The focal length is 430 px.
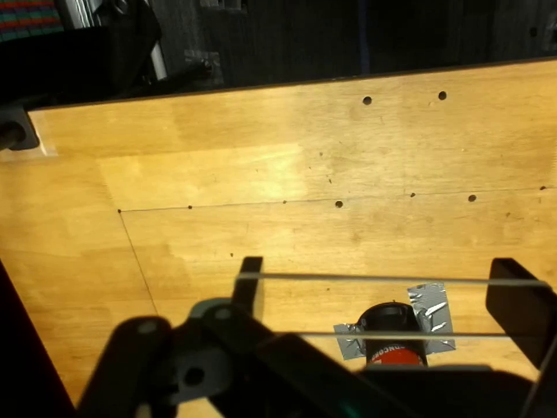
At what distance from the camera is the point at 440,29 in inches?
46.97

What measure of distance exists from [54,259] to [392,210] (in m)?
0.50

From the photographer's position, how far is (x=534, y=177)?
471 millimetres

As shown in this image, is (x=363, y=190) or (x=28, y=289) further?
(x=28, y=289)

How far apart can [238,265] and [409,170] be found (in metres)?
0.27

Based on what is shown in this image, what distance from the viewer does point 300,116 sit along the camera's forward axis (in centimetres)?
48.2

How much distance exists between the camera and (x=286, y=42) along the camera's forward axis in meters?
1.28

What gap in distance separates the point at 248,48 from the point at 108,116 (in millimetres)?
881

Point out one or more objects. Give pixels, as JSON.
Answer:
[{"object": "rubber band", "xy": [329, 277]}]

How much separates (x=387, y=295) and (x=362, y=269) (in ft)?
0.18

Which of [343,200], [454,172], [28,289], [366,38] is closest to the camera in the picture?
[454,172]

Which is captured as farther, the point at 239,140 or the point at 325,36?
the point at 325,36

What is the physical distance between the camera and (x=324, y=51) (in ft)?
4.18

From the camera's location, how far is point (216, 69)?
136.1 centimetres

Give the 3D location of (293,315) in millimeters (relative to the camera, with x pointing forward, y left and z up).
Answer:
(636, -22, -160)

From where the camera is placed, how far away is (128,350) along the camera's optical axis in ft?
0.32

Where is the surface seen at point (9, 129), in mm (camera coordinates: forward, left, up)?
(524, 320, 95)

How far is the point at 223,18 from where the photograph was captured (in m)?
1.28
